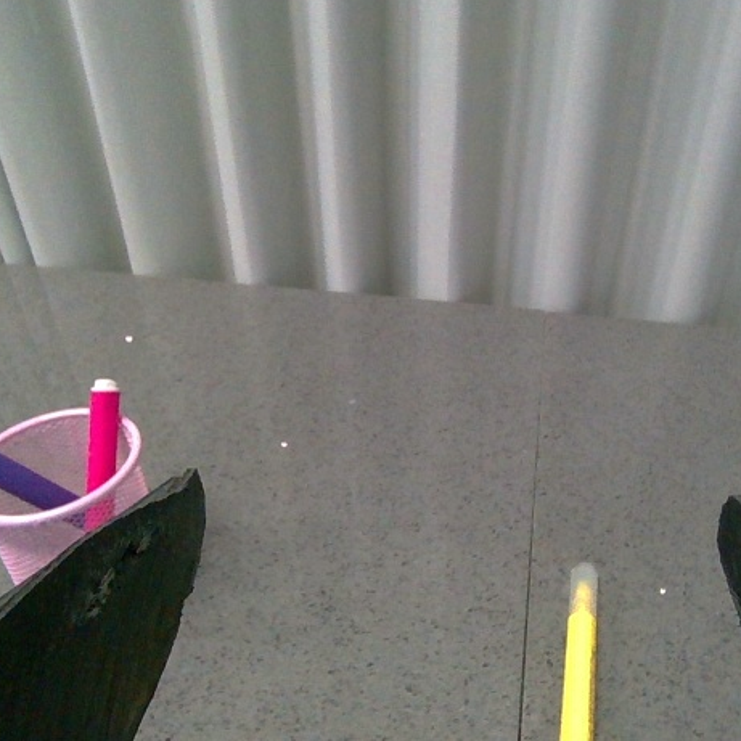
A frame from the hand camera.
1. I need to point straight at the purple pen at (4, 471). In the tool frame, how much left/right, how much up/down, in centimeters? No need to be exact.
The in-plane displacement from the gripper axis to the purple pen at (4, 471) amounts to 21 centimeters to the left and 13 centimeters down.
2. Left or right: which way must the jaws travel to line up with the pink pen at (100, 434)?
Looks like left.
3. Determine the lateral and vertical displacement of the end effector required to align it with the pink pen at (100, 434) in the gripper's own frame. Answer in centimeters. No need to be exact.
The alignment correction needed for the pink pen at (100, 434) in gripper coordinates is 17 centimeters to the left and 13 centimeters down.
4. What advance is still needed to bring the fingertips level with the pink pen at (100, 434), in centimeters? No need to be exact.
19 centimeters along the approach axis.
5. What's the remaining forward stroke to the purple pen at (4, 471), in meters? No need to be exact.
Something like 0.17 meters.
